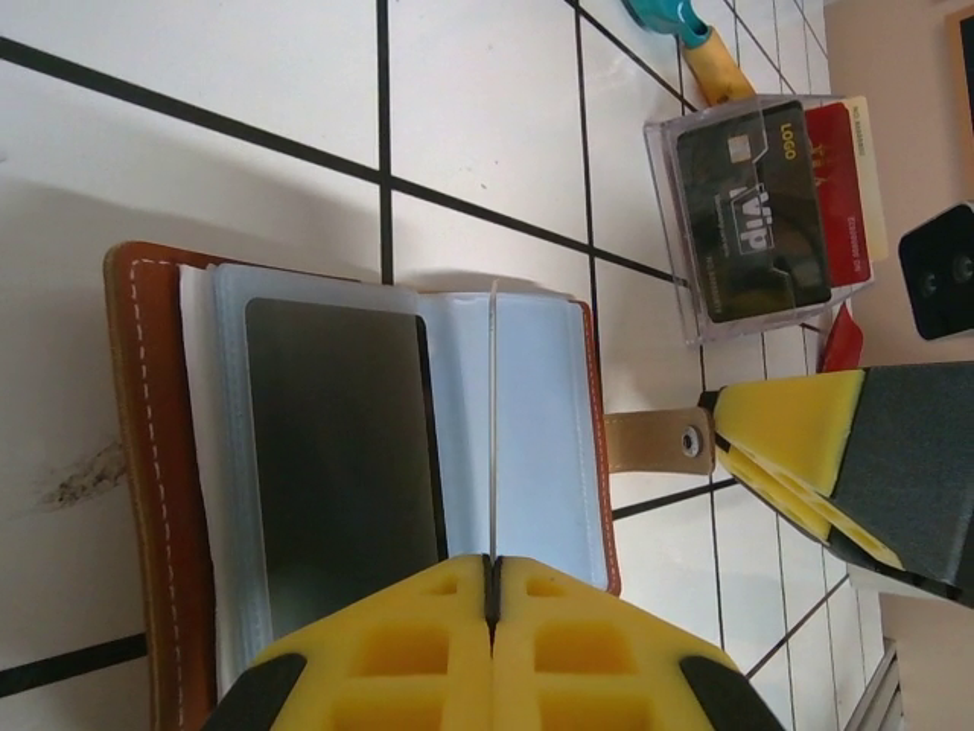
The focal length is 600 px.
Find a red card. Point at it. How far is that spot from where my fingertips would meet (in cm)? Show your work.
Where the fingertips would meet: at (493, 588), depth ≈ 9.4 cm
Red card: at (830, 125), depth ≈ 28.8 cm
Ahead = object depth - fingertip depth = 28.8 - 9.4 = 19.4 cm
Right of the fingertips ≈ 16.6 cm
Down from the fingertips ≈ -15.2 cm
Straight-line distance = √(ahead² + right² + down²) = √(19.4² + 16.6² + (-15.2)²) = 29.7 cm
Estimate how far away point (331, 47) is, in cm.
14.6
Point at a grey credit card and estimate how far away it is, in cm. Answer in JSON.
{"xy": [340, 373], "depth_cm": 12.2}
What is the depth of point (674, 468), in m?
0.20
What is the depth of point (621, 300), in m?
0.24
